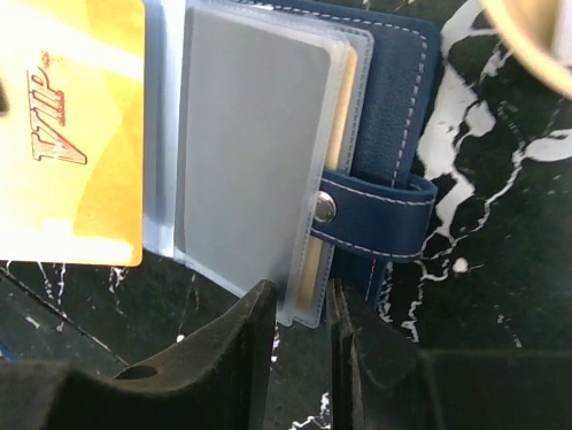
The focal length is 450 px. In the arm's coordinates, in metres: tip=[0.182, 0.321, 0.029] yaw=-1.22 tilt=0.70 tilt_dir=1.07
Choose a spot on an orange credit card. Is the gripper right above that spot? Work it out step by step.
Orange credit card: pixel (49, 169)
Spot straight below the gripper: (300, 287)
Error right in the image ≈ -0.069 m
Error up in the image ≈ 0.038 m
Image right, in the arm's axes = (cos(yaw), sin(yaw)) = (cos(-1.22), sin(-1.22)) = (0.344, -0.939)
Image up, in the arm's axes = (-sin(yaw), cos(yaw)) = (0.939, 0.344)
Move = error right × image right + error up × image up = -0.069 × (0.344, -0.939) + 0.038 × (0.939, 0.344) = (0.012, 0.078) m
New position = tip + move = (0.182, 0.321) + (0.012, 0.078) = (0.194, 0.399) m
Distance to move = √(0.012² + 0.078²) = 0.079 m
Lined up (within 0.02 m)? 0.079 ≥ 0.02, so no
